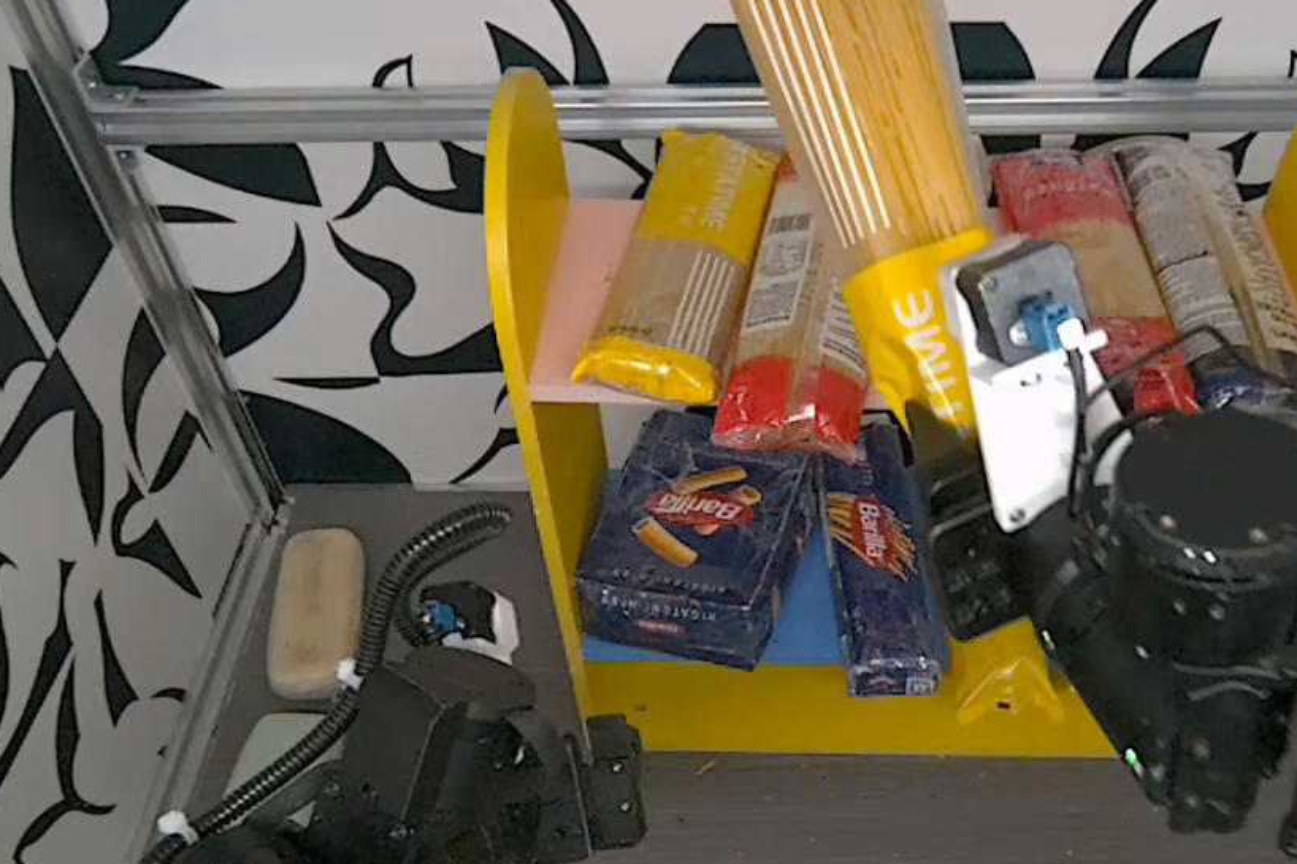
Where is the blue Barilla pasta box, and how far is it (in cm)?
(688, 539), 91.3 cm
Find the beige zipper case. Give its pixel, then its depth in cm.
(314, 590), 109.4 cm
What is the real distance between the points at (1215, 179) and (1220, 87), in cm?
18.1
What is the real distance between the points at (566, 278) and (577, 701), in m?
0.35
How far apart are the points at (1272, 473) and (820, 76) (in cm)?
25.4
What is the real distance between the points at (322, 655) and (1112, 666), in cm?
84.9
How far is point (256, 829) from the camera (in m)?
0.48
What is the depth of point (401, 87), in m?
0.95
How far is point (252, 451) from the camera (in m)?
1.21
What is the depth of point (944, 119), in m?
0.46
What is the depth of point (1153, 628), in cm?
33.2
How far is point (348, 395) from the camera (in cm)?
119.5
